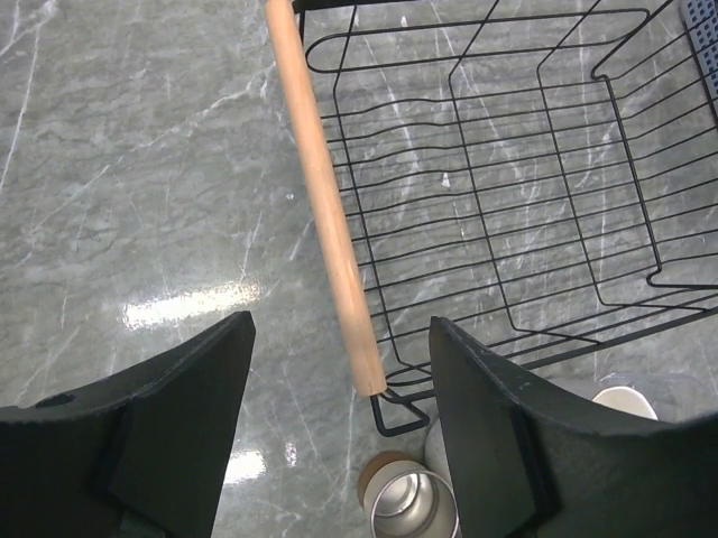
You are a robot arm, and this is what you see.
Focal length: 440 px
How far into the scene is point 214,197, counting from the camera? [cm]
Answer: 44.2
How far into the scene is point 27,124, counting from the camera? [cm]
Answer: 41.3
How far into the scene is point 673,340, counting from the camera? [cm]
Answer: 54.3
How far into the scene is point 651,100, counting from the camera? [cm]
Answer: 57.9
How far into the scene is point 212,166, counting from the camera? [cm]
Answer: 44.6
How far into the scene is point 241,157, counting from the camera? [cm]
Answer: 45.3
